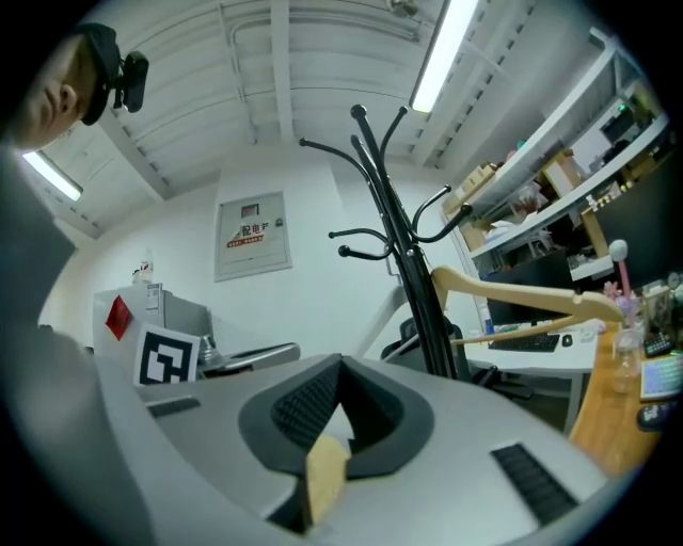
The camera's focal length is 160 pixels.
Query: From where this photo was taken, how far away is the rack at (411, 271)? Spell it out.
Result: Two hundred eighty-five millimetres.
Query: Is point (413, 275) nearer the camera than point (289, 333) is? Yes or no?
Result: Yes.
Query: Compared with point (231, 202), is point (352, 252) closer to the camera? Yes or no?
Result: Yes.
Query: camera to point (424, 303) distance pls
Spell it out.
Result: Two hundred sixty-seven millimetres.
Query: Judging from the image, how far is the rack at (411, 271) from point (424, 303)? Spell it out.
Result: Sixty-three millimetres.
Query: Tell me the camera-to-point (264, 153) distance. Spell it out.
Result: One thousand one hundred thirty-two millimetres.
